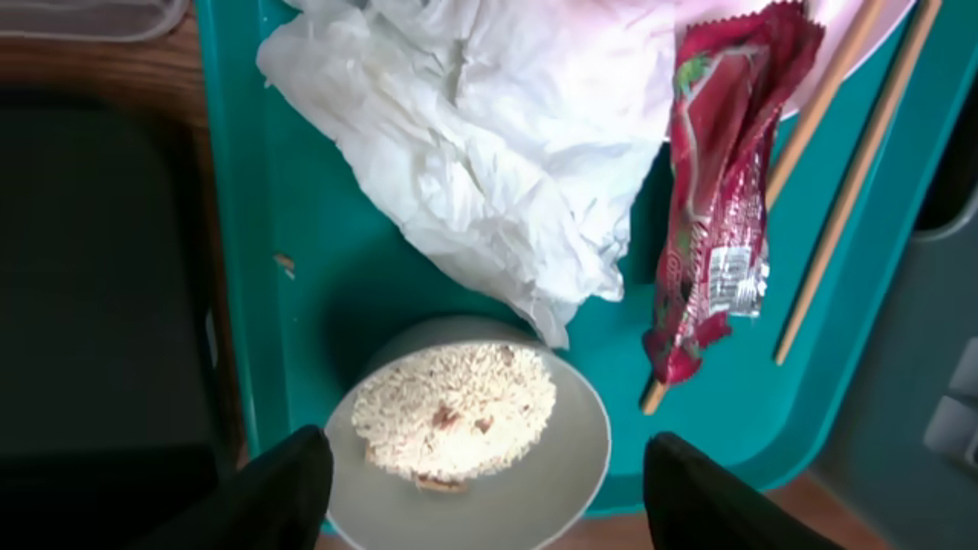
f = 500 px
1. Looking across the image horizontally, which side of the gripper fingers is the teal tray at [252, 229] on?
left
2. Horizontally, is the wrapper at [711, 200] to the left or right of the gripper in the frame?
right
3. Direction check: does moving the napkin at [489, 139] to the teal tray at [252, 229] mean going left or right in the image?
left
